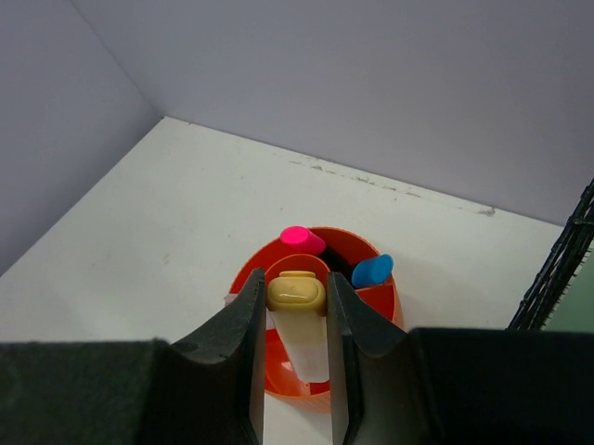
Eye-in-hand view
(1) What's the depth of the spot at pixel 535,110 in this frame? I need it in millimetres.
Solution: That's 288 millimetres.
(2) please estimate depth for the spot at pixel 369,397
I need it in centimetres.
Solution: Roughly 5.1 centimetres.
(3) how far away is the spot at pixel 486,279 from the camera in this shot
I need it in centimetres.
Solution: About 35.4 centimetres from the camera.
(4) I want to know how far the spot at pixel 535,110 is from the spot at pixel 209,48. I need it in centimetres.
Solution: Best guess: 39.8 centimetres.
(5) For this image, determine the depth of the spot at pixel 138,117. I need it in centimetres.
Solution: 76.6 centimetres from the camera.
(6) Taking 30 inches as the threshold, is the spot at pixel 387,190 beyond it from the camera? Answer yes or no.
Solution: No.
